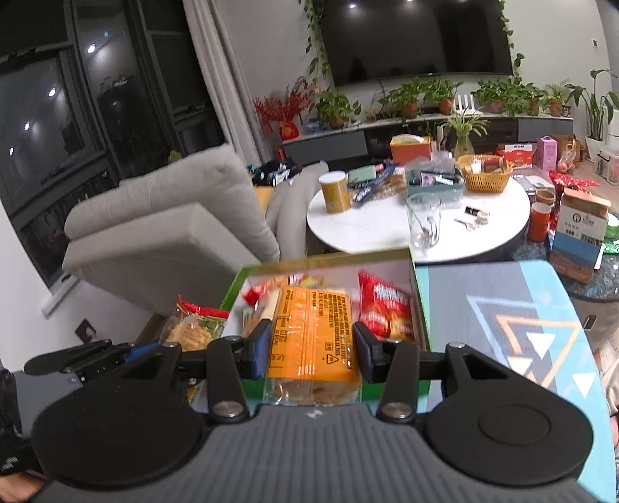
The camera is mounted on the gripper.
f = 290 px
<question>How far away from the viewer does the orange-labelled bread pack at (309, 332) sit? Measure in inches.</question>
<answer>Close to 5.1 in.</answer>
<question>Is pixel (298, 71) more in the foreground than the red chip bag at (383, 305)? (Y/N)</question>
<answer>N</answer>
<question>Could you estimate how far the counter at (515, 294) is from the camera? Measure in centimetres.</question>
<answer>Close to 34.7 cm.</answer>
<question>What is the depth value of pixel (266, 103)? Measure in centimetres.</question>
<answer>213.4 cm.</answer>
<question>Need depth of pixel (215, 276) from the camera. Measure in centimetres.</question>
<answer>Maybe 58.4 cm.</answer>
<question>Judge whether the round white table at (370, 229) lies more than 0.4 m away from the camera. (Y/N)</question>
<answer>Y</answer>
